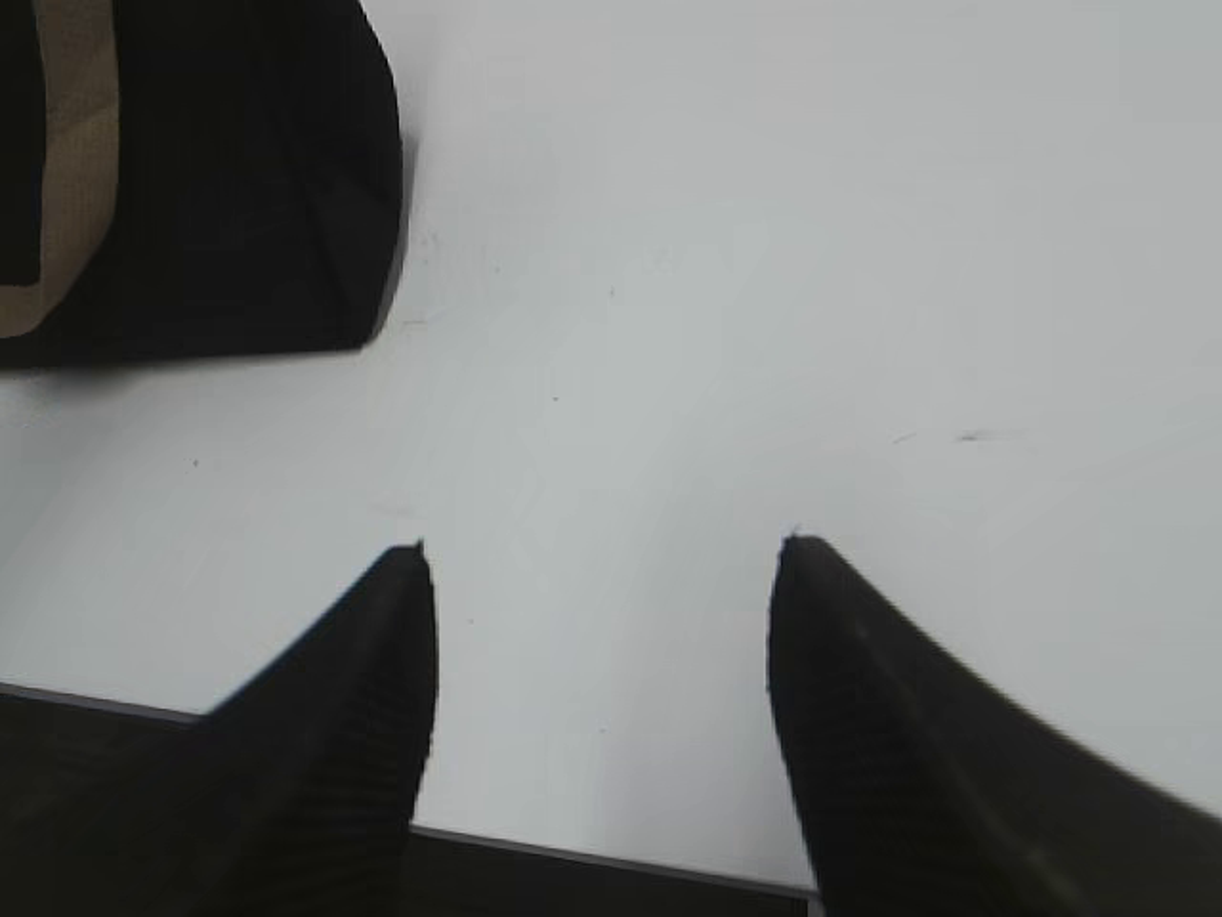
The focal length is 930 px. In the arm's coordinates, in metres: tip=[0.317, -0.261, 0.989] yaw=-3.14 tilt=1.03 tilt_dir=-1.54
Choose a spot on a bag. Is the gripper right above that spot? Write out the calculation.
Bag: at (252, 239)
Where the gripper would land: (624, 886)
Offset right in the image ≈ -0.141 m
Offset up in the image ≈ 0.226 m
Image right, in the arm's axes = (cos(yaw), sin(yaw)) = (cos(-3.14), sin(-3.14)) = (-1.000, -0.002)
Image up, in the arm's axes = (-sin(yaw), cos(yaw)) = (0.002, -1.000)
Move = offset right · image right + offset up · image up = -0.141 · (-1.000, -0.002) + 0.226 · (0.002, -1.000) = (0.141, -0.226) m
Target = tip + move = (0.317, -0.261) + (0.141, -0.226) = (0.458, -0.487) m
Length of the move = √(0.141² + (-0.226)²) = 0.266 m
Lined up (within 0.02 m)? 0.266 ≥ 0.02, so no
